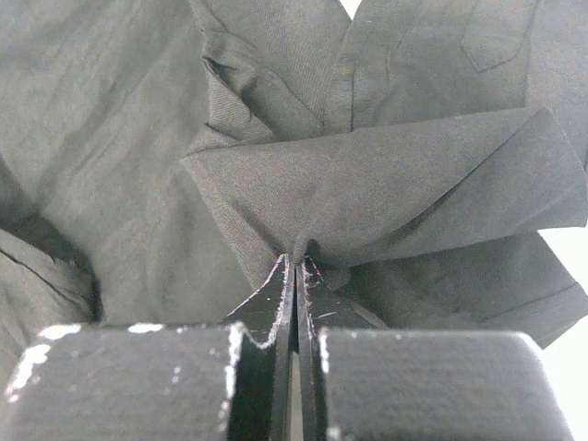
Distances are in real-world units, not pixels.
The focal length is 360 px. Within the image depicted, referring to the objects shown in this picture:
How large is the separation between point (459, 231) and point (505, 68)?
0.326ft

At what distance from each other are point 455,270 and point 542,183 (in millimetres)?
63

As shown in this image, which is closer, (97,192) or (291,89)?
(291,89)

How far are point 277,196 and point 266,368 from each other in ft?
0.406

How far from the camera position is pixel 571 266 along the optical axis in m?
0.196

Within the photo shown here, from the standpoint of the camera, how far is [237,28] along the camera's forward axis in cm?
22.2

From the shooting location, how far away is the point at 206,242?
0.253 m

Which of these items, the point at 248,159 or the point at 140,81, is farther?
the point at 140,81

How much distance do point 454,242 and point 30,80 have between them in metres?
0.327

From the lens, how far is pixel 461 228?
0.526 ft

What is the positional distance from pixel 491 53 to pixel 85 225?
0.975 ft

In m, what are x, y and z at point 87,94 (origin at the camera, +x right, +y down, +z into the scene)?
(-0.155, -0.095, 0.272)

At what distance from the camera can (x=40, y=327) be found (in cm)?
27.4

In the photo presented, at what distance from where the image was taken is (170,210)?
0.259m

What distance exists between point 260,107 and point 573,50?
16.7 cm

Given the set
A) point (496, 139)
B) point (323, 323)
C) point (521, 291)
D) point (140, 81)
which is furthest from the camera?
point (140, 81)

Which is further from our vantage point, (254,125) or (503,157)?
(254,125)

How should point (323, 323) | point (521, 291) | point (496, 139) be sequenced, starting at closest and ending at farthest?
1. point (323, 323)
2. point (496, 139)
3. point (521, 291)

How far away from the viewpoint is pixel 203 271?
10.07 inches

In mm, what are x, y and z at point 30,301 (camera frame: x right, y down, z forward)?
(-199, 61, 273)

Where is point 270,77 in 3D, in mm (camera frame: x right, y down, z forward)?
(-14, -85, 216)

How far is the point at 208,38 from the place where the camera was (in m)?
0.220

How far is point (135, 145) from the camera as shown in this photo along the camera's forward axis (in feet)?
0.867
